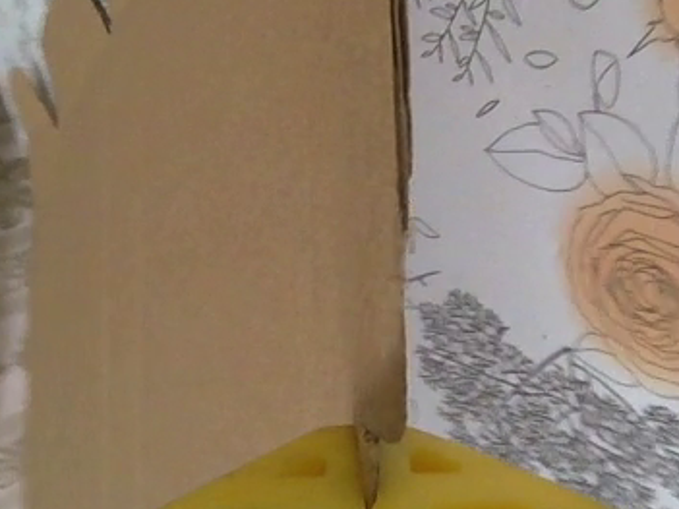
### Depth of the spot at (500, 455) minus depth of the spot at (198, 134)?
-1.2 inches

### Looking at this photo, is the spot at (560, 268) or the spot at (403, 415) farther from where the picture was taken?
the spot at (560, 268)

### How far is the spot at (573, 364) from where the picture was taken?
6.4 inches

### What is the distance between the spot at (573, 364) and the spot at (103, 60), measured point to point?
9.1 inches

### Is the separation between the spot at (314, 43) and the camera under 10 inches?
yes

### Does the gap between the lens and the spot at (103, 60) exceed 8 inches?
yes

